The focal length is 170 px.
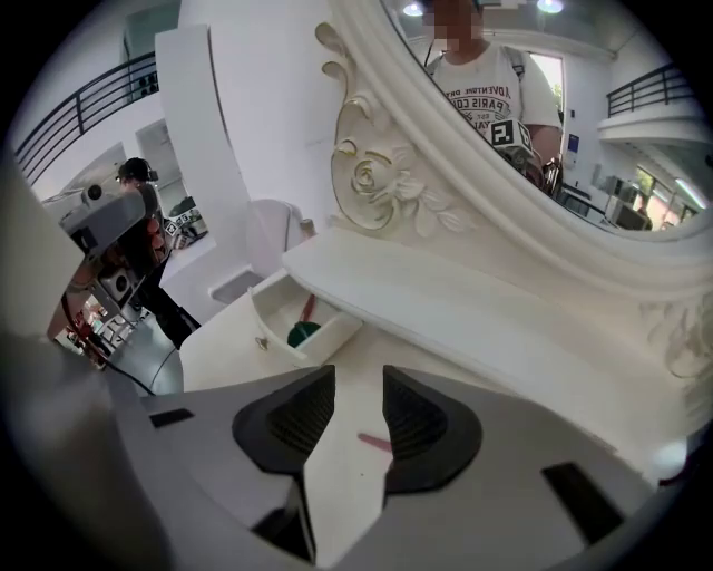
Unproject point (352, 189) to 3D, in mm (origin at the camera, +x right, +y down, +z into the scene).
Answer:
(-8, -134, 218)

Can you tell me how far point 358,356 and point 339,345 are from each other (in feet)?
0.10

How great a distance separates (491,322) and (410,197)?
0.547ft

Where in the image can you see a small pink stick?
(374,444)

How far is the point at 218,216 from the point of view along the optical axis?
2.137 ft

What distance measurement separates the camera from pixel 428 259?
217 mm

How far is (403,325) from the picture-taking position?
0.15 metres

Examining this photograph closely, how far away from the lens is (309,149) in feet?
0.97

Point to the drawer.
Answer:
(267, 322)

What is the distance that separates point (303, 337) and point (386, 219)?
202 millimetres

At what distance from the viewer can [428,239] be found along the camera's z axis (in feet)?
0.69

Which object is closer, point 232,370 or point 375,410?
point 375,410

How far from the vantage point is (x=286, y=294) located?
11.31 inches

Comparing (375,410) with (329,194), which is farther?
(329,194)

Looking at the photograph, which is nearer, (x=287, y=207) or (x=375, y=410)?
(x=375, y=410)

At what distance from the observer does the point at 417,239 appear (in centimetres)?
22.1

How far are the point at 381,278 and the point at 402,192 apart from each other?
11.1 cm

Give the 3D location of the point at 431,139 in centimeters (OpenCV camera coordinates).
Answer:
(7.0, -13.7, 12.4)

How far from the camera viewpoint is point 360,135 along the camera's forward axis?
176 millimetres
